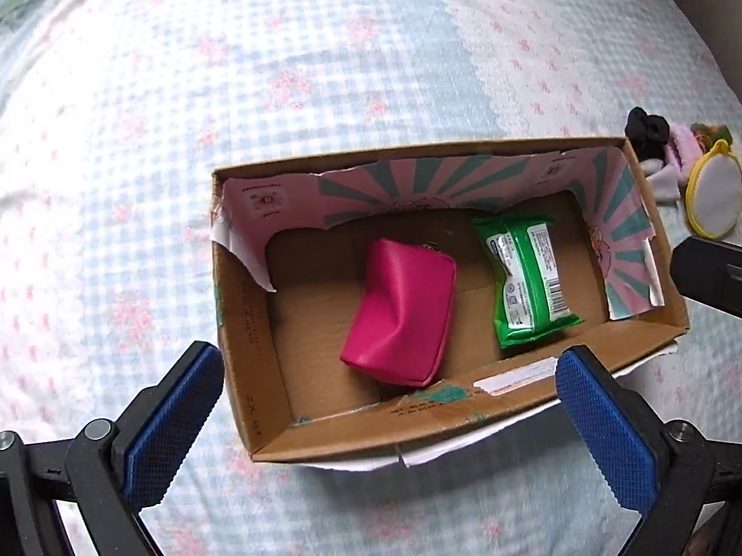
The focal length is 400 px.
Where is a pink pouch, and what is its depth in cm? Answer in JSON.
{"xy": [396, 340], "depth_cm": 25.5}
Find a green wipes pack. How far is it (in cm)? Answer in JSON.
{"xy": [532, 308], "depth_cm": 28.9}
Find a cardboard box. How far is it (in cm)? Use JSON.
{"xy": [300, 404], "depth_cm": 27.8}
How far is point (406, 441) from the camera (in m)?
0.192
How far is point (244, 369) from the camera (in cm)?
20.9
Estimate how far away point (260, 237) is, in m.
0.290
